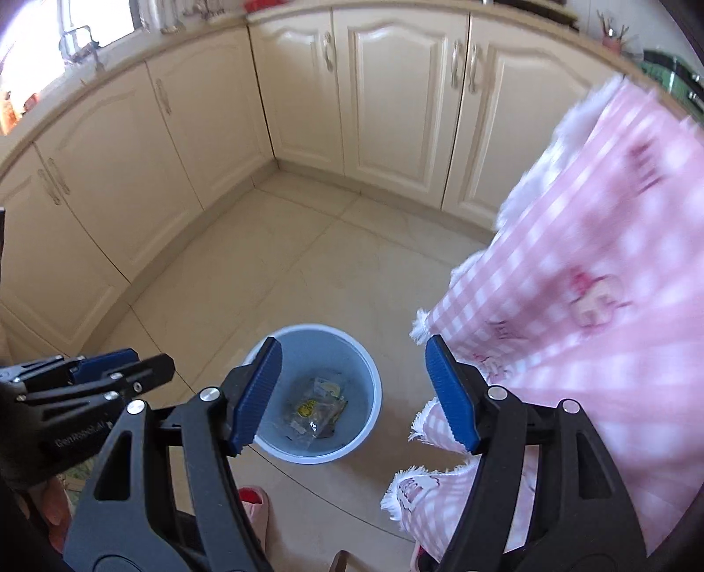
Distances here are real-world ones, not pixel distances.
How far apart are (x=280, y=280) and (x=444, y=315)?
70.3 centimetres

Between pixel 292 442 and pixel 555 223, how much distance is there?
1.907 feet

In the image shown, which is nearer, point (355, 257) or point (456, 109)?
point (456, 109)

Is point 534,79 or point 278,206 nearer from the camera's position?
point 534,79

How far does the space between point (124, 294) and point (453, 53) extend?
133.7cm

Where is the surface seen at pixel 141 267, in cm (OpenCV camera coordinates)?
(-81.6, -1.5, 80.7)

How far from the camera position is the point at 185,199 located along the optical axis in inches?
34.62

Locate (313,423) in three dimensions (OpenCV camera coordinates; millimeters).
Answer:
(-89, 337, 529)

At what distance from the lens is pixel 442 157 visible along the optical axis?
0.756 meters

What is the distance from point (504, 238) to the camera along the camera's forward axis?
16.5cm

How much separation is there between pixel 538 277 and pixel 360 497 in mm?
639

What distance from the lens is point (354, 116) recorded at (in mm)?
814

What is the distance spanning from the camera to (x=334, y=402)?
572mm

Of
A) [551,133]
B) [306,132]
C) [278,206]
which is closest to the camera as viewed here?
[551,133]

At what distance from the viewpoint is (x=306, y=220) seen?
1.034 m

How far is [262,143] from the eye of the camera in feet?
3.587

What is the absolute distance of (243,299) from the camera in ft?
2.716
